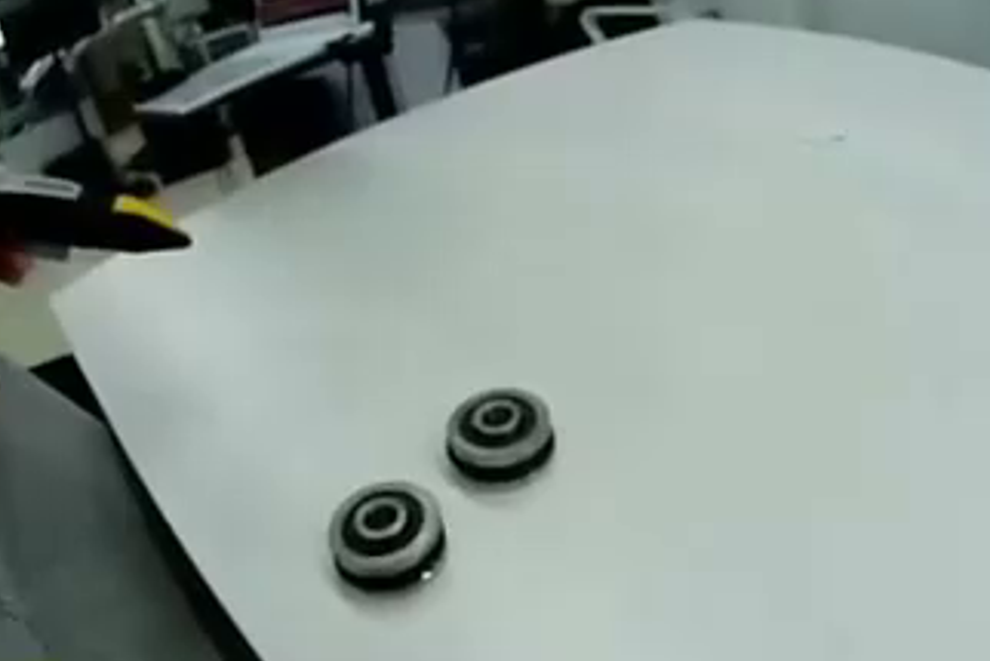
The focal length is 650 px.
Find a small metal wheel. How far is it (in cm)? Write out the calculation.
Position in the image: (388, 533)
Endpoints: (330, 538), (444, 538)
Size in the image = 444 - 330 = 114 px
Physical size ≈ 4.1 cm
Depth = focal length * physical size / size in the image = 650 * 4.1 / 114 = 23.4 cm
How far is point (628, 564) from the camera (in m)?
0.213
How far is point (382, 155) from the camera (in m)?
0.626
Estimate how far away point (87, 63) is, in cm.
317.2
